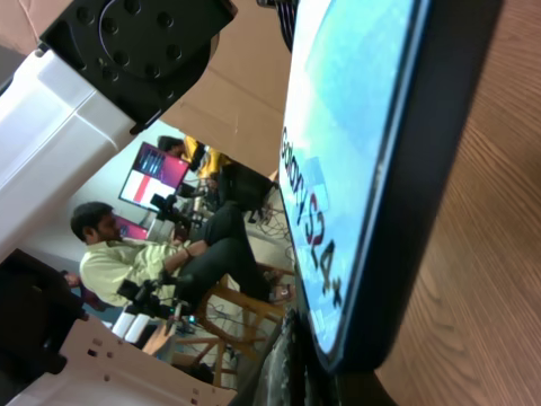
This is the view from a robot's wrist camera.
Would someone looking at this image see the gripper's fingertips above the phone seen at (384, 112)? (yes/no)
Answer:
no
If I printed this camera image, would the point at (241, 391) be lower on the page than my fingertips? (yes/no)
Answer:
yes
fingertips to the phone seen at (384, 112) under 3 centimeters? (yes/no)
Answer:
no
